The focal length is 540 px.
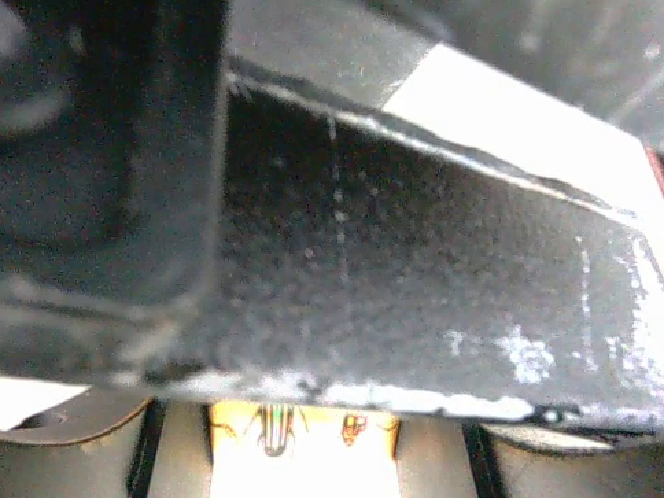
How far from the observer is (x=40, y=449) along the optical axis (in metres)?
0.046

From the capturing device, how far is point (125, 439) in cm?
6.7

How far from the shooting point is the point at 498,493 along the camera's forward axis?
0.195 feet

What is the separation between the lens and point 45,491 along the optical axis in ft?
0.163

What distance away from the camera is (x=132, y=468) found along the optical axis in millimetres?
70

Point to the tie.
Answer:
(276, 428)

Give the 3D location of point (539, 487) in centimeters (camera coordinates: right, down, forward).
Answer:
(1.9, 2.2, 5.0)

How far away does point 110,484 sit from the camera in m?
0.062

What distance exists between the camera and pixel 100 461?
0.193 feet

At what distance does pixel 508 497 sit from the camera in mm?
57
